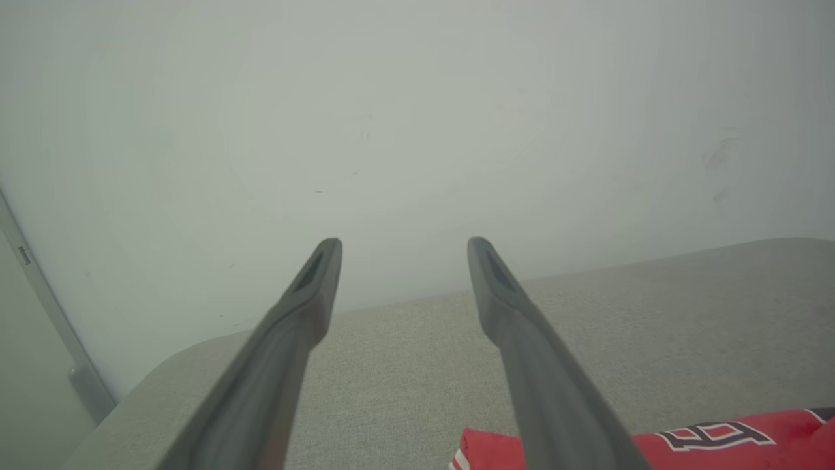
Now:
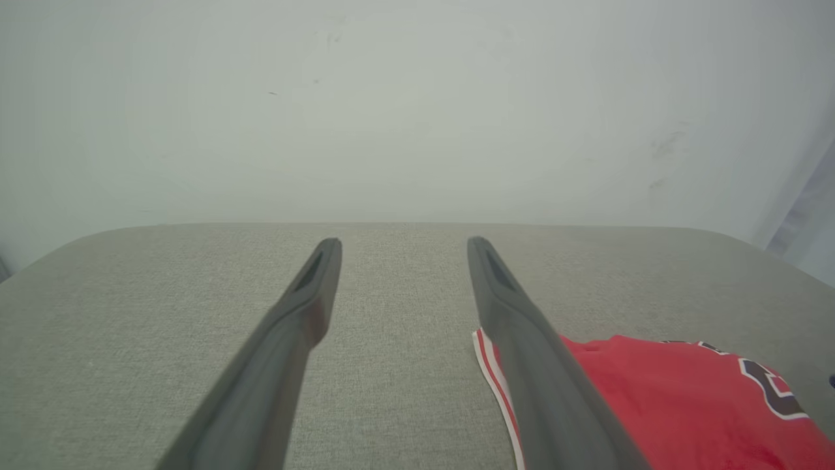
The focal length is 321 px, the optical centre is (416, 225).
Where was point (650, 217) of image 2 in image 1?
[722, 230]
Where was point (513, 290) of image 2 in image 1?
on the gripper
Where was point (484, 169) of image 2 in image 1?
[529, 219]
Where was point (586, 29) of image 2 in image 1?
[601, 67]
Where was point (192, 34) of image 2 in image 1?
[245, 157]
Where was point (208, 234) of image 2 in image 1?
hidden
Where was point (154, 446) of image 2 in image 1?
out of view
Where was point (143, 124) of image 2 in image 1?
[212, 241]
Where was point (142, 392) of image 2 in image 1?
out of view
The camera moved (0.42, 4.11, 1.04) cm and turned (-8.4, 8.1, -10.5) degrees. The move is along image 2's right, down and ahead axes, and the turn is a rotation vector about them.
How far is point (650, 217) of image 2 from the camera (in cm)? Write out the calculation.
Same point in image 1: (722, 230)
Lens distortion: too large to triangulate
Depth: about 81.2 cm
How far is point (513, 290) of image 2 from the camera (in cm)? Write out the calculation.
Same point in image 1: it moves with the camera, so can't triangulate
Depth: about 8.0 cm
